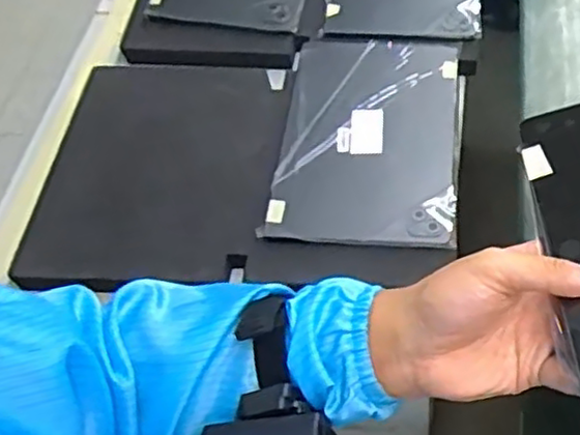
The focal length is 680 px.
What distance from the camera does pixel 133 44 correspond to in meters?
0.790

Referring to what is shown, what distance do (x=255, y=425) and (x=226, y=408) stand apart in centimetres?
3.8

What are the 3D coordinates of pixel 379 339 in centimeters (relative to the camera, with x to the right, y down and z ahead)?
(5.0, 6.8, 37.5)

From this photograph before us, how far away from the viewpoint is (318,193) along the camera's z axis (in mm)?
639

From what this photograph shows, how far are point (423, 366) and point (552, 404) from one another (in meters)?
0.108

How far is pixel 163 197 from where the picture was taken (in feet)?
2.312

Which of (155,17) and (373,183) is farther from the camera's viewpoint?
(155,17)

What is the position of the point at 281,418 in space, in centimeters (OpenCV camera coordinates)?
(-0.4, 11.1, 37.8)

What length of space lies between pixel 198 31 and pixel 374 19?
0.187 meters

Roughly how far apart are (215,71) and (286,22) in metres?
0.092

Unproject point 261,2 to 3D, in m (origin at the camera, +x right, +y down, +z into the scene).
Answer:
(-0.025, -0.230, 0.784)

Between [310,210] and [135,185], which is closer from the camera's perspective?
[310,210]

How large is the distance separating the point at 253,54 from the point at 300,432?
1.604 feet

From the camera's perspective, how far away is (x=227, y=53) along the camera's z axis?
0.771 m

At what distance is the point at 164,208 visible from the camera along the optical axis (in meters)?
0.694

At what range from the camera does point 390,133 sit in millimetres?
669

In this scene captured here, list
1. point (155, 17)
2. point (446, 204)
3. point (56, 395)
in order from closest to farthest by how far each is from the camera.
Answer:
1. point (56, 395)
2. point (446, 204)
3. point (155, 17)

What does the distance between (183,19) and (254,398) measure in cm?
51.2

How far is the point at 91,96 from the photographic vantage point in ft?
2.529

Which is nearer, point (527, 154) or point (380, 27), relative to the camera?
point (527, 154)

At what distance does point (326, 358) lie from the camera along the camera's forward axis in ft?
1.285

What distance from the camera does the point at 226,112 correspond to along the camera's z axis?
740 millimetres

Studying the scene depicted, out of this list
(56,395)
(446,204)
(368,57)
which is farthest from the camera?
(368,57)
